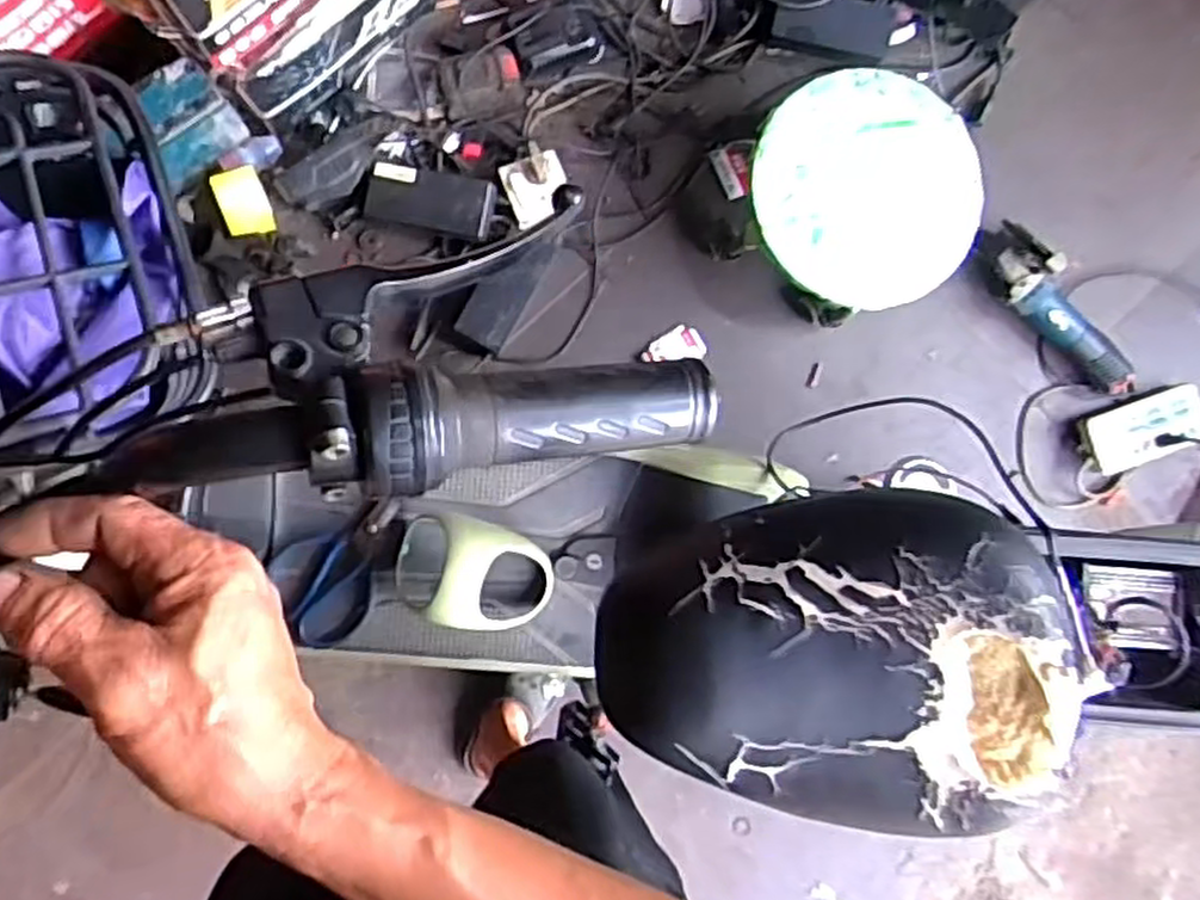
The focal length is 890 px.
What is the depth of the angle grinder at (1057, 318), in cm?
129.4
